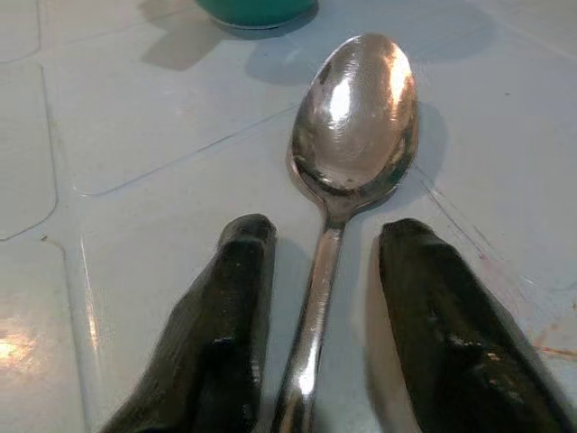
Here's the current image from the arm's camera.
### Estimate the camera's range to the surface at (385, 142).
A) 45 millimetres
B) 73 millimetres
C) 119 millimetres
C

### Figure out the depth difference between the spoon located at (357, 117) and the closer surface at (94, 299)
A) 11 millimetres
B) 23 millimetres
B

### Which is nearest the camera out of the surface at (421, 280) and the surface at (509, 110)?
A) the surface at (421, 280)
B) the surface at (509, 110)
A

